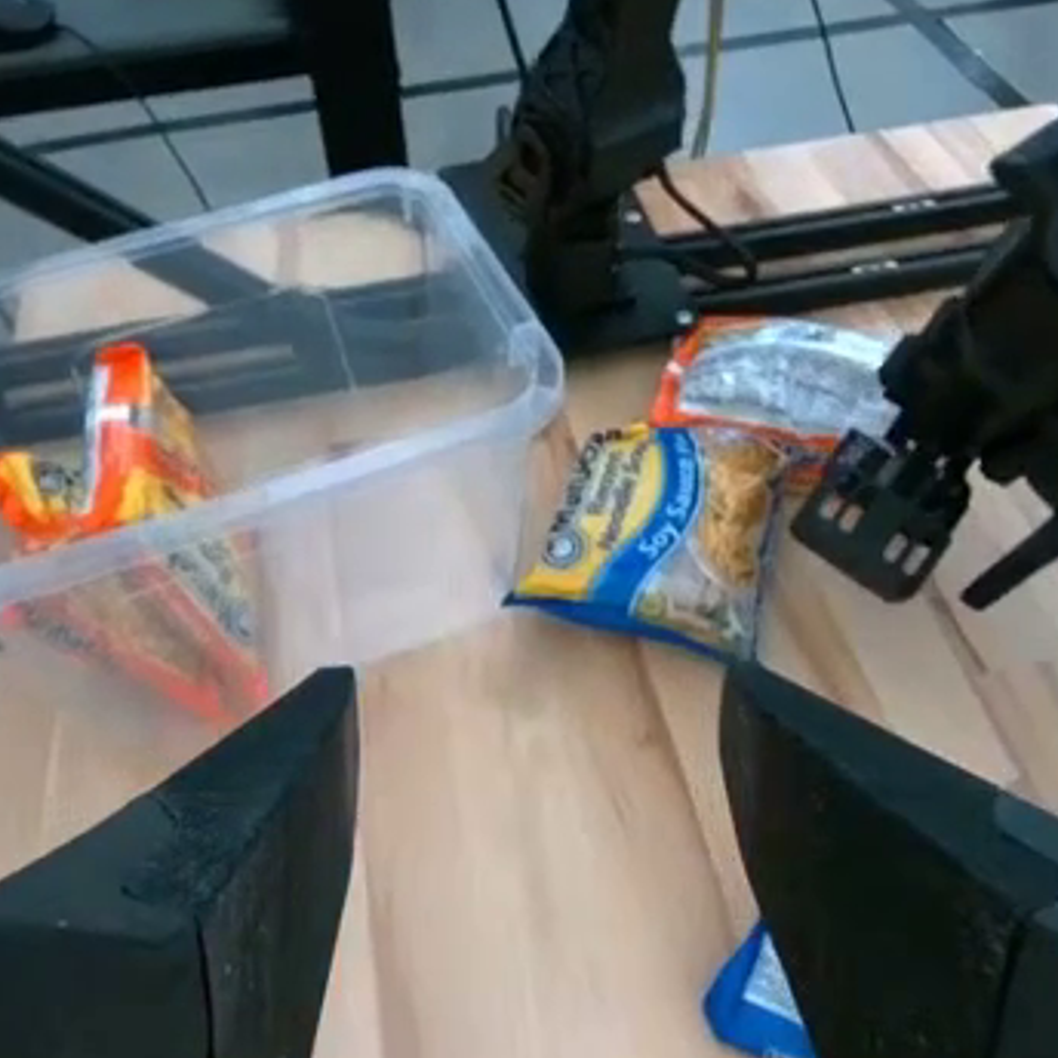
A grasp on the blue-and-yellow noodle packet at (659, 536) requires a jaw opening of about 9.5 centimeters.
The estimated distance from the blue-and-yellow noodle packet at (659, 536) to the blue packet at (748, 1001) is 18.9 centimeters.
Weighing the blue packet at (748, 1001) against the blue-and-yellow noodle packet at (659, 536) for camera distance, the nearer is the blue packet.
